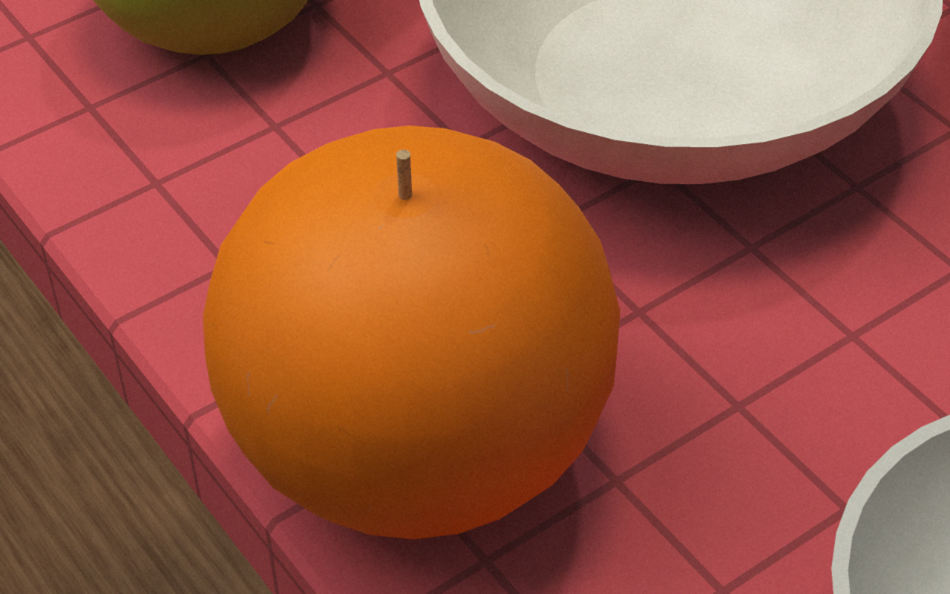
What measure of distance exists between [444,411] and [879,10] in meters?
0.190

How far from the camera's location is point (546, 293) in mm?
336

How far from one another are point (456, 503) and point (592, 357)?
3.7 centimetres

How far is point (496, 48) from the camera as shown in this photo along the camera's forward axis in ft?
1.522

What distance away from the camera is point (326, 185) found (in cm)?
34.3

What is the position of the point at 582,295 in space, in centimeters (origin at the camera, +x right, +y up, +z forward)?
(2.0, 0.0, 34.3)

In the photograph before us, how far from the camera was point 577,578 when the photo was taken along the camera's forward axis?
372 mm

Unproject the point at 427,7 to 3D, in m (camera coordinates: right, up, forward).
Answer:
(-0.011, 0.067, 0.433)

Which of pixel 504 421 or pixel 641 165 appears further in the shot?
pixel 641 165

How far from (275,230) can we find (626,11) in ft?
0.567

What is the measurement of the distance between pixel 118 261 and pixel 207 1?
66mm

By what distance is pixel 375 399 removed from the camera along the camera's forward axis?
32.8cm

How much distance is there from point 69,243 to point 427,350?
0.140 metres

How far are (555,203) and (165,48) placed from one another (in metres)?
0.153

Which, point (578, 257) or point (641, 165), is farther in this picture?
point (641, 165)

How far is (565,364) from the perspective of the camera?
1.112ft

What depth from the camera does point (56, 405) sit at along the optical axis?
154.9cm

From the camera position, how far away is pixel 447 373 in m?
0.328

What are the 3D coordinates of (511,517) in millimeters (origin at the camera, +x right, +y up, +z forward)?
(8, -45, 382)

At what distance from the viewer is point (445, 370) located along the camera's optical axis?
32.8cm
